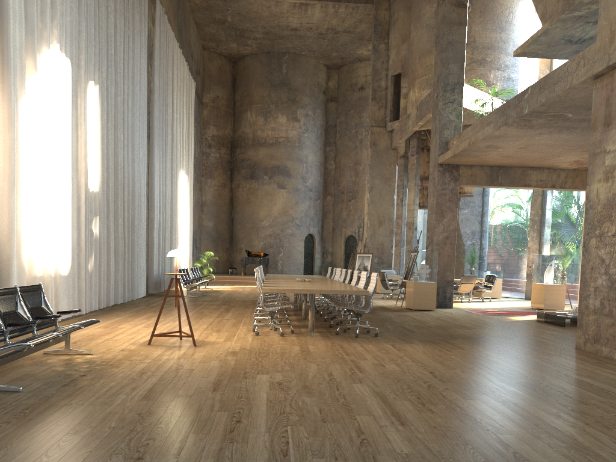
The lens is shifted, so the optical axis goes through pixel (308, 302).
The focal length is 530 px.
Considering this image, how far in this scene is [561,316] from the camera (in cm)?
1074

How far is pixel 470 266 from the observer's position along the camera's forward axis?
20929 mm

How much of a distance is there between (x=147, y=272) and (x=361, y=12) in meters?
14.7

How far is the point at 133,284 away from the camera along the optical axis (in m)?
13.2

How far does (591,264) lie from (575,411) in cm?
384

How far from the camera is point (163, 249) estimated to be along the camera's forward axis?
16.7m

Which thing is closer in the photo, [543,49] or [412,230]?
[543,49]

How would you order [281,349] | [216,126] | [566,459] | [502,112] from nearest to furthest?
[566,459], [281,349], [502,112], [216,126]

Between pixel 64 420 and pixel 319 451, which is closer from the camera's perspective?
pixel 319 451

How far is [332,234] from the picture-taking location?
2937 centimetres

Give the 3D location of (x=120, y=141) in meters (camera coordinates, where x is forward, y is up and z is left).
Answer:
(11.98, 3.65, 4.25)

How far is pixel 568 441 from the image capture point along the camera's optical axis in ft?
11.9

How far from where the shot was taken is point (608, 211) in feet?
23.4

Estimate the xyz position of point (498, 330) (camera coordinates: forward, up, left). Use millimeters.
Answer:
(9764, -518, -3517)

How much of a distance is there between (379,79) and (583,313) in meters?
15.8

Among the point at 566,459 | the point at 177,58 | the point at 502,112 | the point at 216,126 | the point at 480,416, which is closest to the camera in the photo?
the point at 566,459

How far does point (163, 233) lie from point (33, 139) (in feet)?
29.9

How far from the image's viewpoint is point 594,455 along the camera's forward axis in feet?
11.0

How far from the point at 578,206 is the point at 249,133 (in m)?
20.9

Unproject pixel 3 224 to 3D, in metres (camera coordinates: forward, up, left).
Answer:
(7.00, 1.04, 4.03)

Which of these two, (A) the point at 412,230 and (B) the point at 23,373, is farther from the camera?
(A) the point at 412,230

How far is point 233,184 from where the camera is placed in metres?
28.4

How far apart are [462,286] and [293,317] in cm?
765
